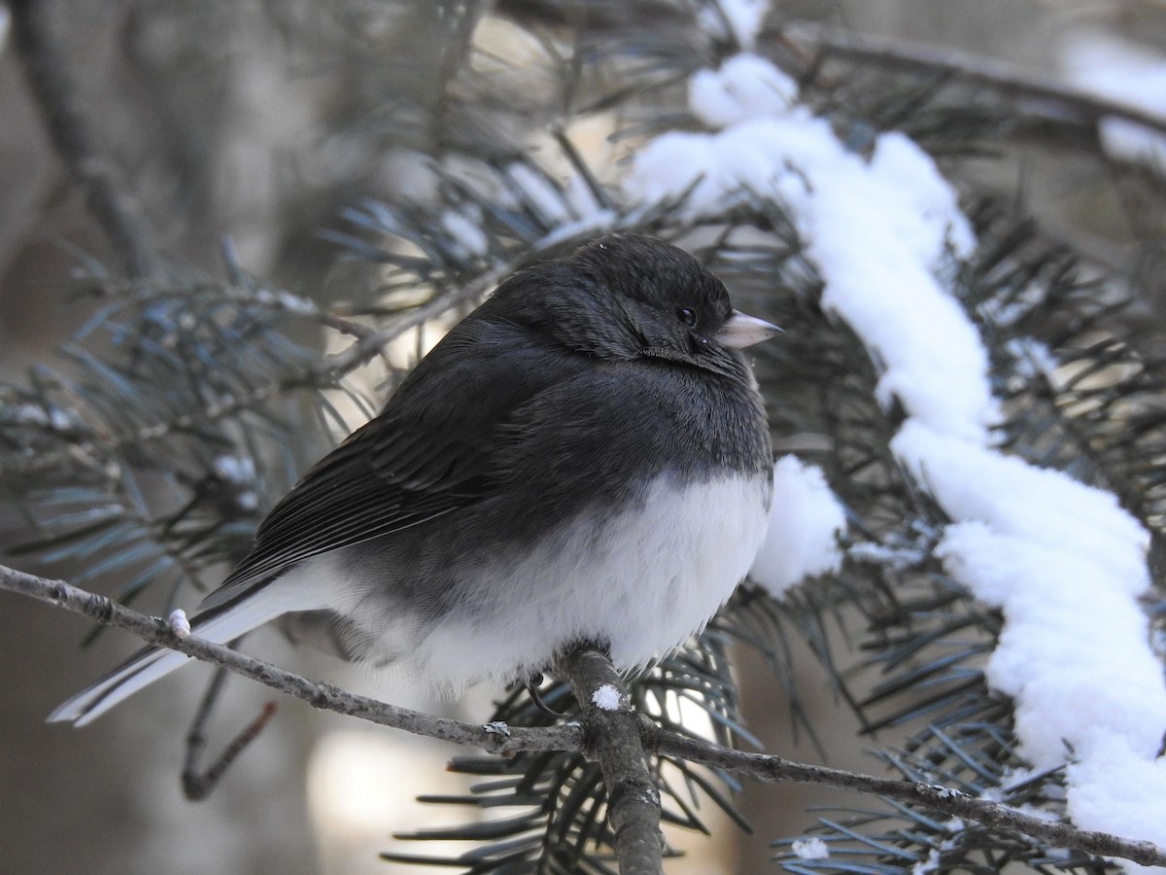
Not the pixel distance, the real one: how far is the dark-eyed junco @ column 521, row 485 from the surface at column 919, row 534, in mm?
64 mm
Tell me: the surface at column 1121, row 638 or the dark-eyed junco @ column 521, row 485, which is nearer the camera?
the surface at column 1121, row 638
Please tell me the depth of the surface at column 590, row 564 as seen from the camera. (Unit: mm)
255 mm
Depth comparison between the surface at column 232, row 341 and the surface at column 919, row 534: which is farther?
the surface at column 232, row 341
What's the 3D distance the surface at column 590, row 564 to the surface at column 1121, row 638, in mm?
80 mm
